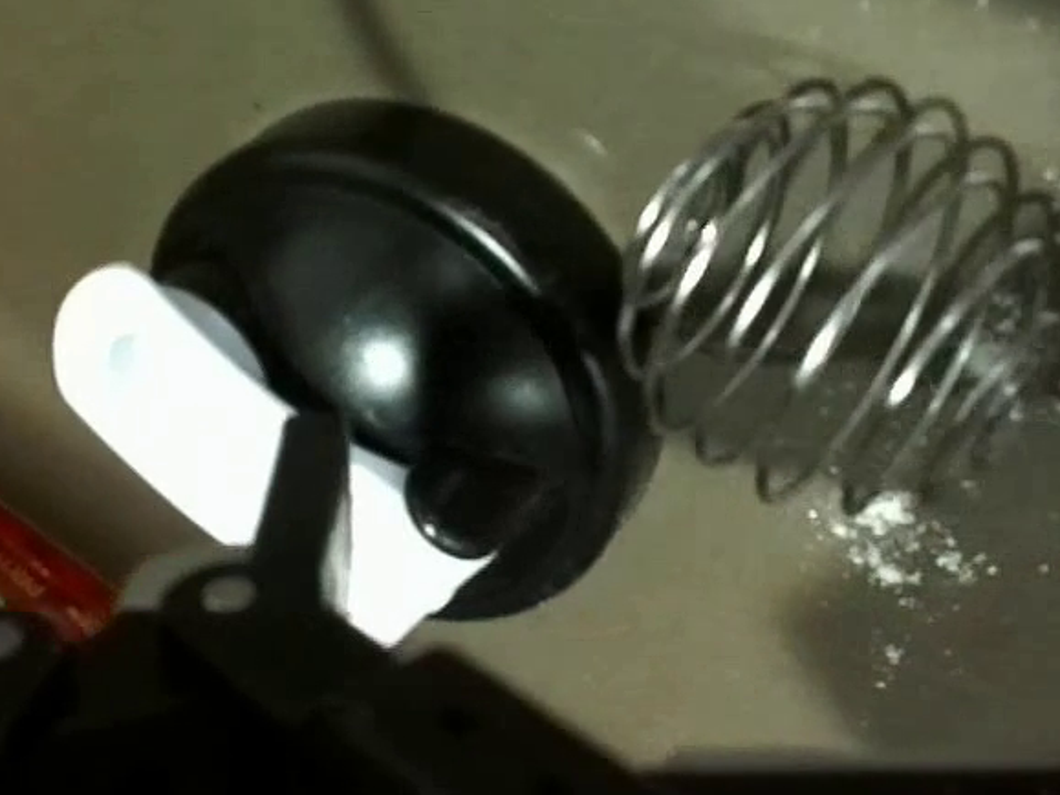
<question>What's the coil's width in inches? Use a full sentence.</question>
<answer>Edge to edge, the coil spans 2.5 in.</answer>
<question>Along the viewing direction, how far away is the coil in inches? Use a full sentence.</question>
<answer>In camera coordinates, the coil has a depth of 8.0 in.</answer>
